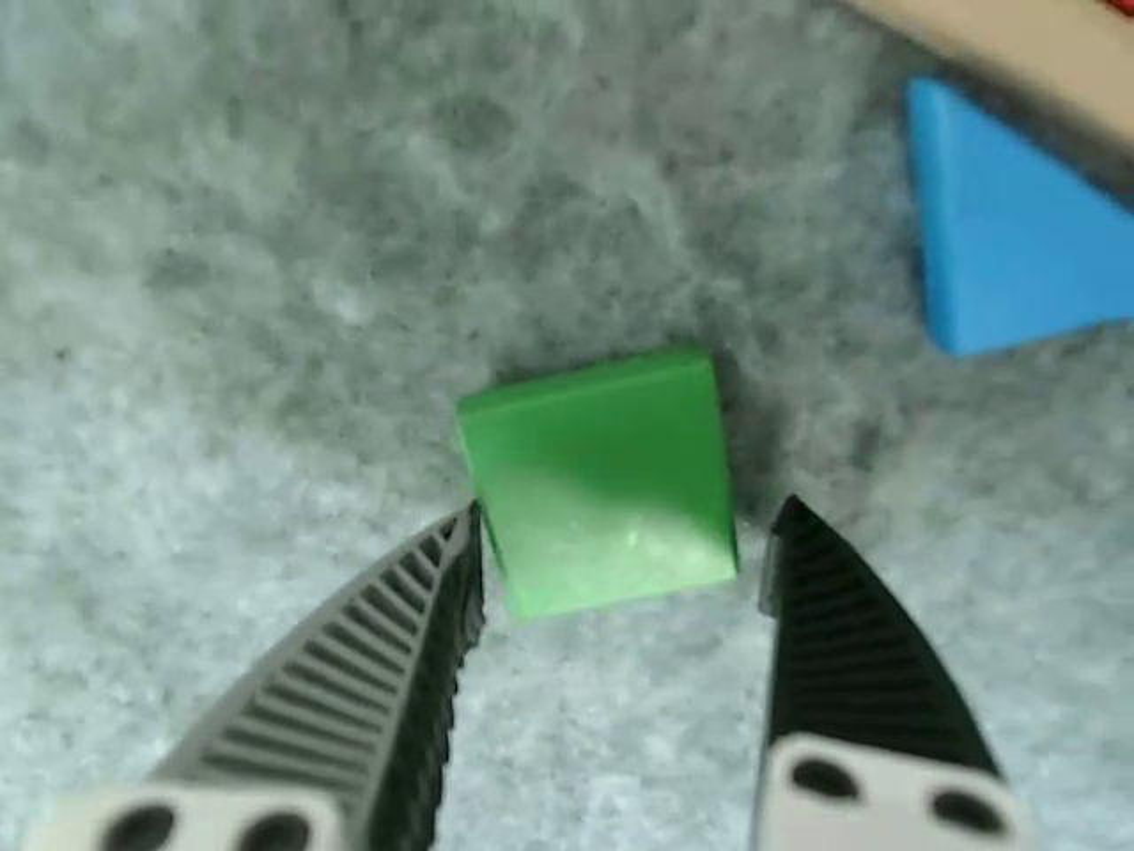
Would a 6cm slot accommodate the green square widthwise? Return a boolean.
True
Roughly how far is the blue triangle at pixel (1030, 249) from the green square at pixel (599, 468) in the actual scene?
6.4cm
Find the distance between the blue triangle and the camera.
10.6cm
What's the depth to the green square?
11.8cm
